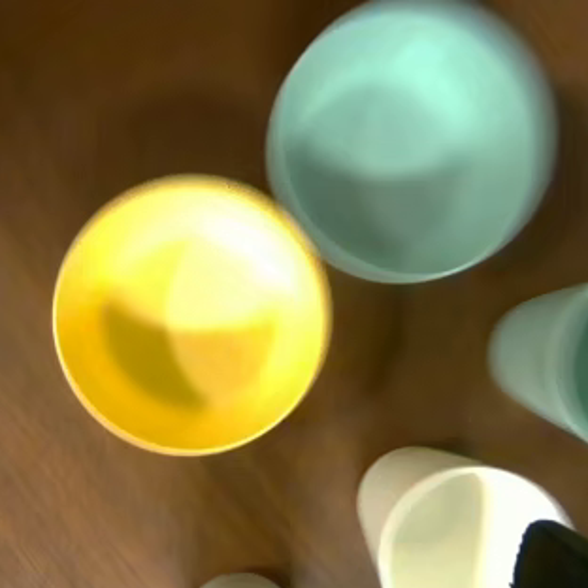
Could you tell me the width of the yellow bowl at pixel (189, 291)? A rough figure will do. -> 12 centimetres.
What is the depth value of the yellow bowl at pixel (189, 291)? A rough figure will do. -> 31 centimetres.
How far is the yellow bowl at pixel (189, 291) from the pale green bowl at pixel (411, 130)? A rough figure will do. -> 14 centimetres.
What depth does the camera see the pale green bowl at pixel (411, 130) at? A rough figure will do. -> 31 centimetres.
